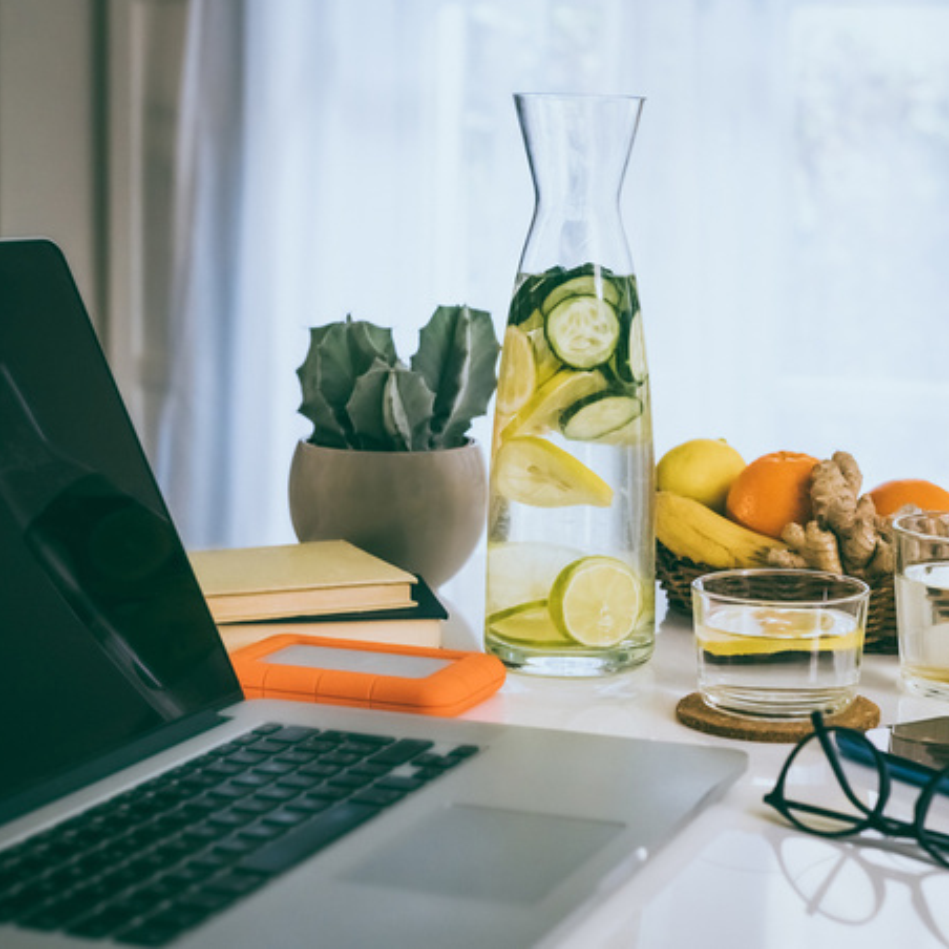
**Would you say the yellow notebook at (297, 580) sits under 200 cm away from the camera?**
yes

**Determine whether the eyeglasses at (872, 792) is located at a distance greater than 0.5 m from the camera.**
yes

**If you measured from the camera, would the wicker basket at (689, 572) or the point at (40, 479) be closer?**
the point at (40, 479)

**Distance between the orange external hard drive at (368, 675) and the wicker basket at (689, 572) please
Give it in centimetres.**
about 23.6 cm

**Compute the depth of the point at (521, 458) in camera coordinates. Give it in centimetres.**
about 106.2 cm

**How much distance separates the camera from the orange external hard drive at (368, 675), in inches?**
about 39.9 in

